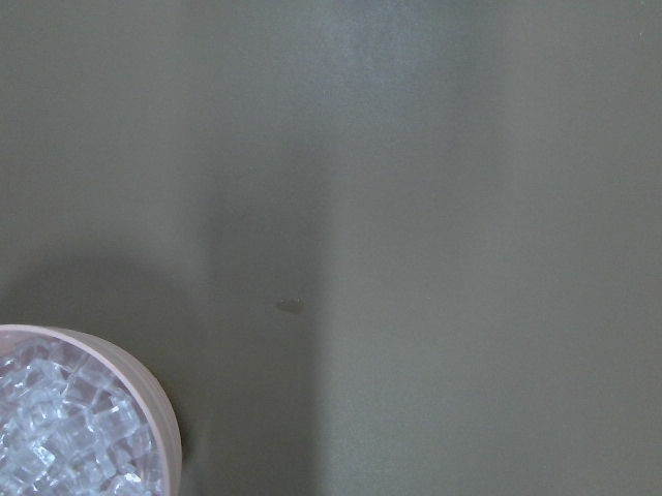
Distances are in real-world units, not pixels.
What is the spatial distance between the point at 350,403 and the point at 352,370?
0.026 m

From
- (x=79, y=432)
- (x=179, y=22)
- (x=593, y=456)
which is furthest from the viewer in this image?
(x=179, y=22)

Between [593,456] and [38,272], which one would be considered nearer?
[593,456]

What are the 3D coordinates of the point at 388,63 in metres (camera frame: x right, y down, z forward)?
(0.045, -0.148, 0.386)

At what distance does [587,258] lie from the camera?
37.2 centimetres

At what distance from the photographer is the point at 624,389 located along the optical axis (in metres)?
0.368

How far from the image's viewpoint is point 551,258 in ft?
1.225

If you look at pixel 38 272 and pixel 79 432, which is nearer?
pixel 79 432

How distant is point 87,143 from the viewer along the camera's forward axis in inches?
15.71

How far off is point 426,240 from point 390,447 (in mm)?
167

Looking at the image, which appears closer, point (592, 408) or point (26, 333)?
point (26, 333)

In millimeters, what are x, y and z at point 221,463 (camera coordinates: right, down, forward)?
(-89, 175, 385)

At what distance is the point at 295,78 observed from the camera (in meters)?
0.390

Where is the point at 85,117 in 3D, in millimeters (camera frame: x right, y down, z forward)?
(-207, -108, 400)

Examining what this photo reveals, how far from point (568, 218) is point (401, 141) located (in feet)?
0.470

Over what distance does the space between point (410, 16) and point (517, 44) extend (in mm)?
89

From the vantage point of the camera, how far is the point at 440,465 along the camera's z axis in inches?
14.76

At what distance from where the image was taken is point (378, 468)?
37.8 cm

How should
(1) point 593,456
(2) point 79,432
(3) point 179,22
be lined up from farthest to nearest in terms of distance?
(3) point 179,22 → (1) point 593,456 → (2) point 79,432

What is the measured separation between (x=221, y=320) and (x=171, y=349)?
0.048 metres

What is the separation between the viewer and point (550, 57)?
0.378m

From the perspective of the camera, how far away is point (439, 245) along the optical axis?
379 millimetres

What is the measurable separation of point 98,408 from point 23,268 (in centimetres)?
14.8
